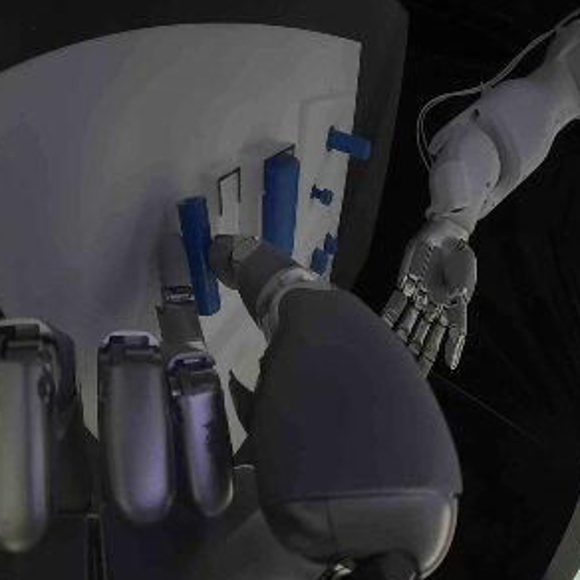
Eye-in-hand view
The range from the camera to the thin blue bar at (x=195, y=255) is 13cm.
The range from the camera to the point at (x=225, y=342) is 21cm.
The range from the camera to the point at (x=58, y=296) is 8cm.
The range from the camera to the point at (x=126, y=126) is 9cm.
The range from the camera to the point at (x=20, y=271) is 6cm.
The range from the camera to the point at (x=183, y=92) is 11cm.
